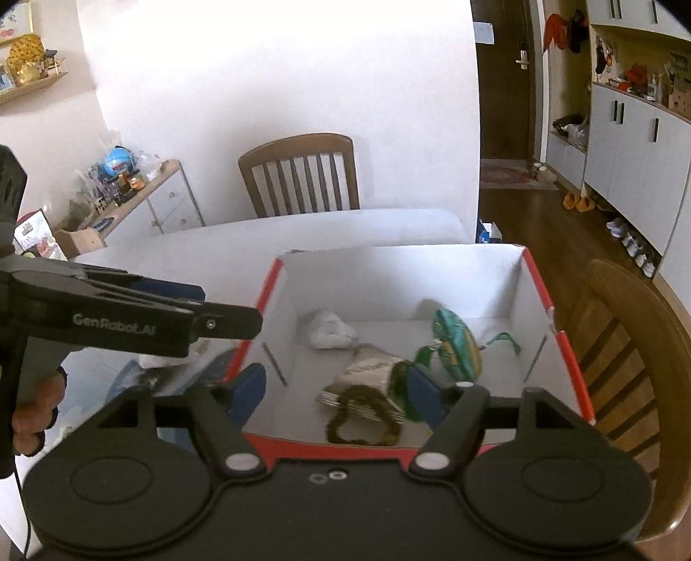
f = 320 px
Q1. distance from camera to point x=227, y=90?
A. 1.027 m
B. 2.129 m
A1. A.

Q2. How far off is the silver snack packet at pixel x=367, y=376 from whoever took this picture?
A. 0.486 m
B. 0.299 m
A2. B.

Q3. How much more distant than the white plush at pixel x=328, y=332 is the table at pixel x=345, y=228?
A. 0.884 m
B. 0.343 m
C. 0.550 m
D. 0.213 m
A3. D.

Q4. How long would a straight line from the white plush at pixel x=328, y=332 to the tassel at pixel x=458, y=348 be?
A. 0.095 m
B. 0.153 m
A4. B.

